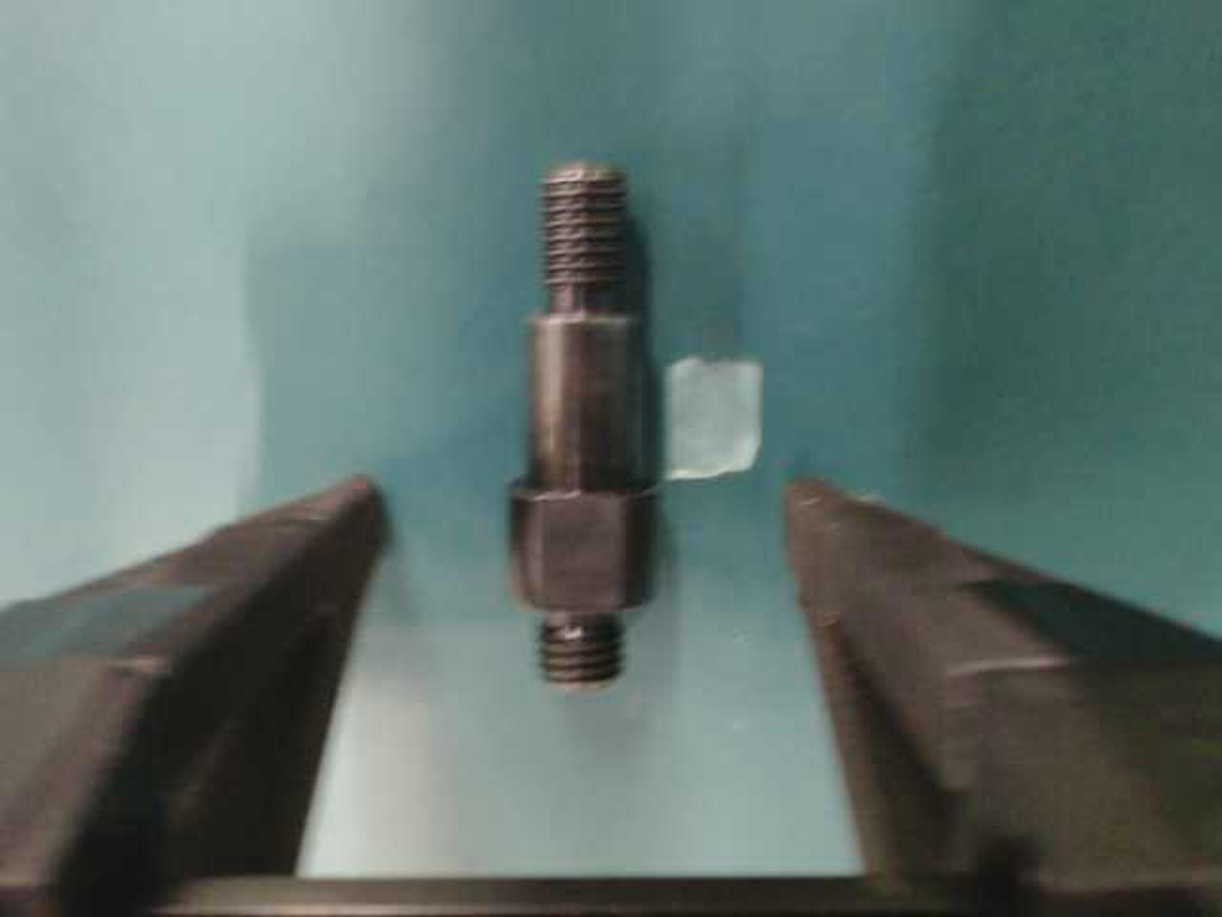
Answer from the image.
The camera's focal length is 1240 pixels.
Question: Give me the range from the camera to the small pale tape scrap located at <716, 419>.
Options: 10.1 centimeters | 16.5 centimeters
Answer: 16.5 centimeters

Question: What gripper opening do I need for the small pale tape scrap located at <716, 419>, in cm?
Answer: 1.3 centimeters

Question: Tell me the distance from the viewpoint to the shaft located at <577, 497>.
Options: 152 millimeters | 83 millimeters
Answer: 152 millimeters

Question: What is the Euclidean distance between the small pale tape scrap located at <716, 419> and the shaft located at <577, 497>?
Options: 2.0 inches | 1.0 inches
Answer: 1.0 inches

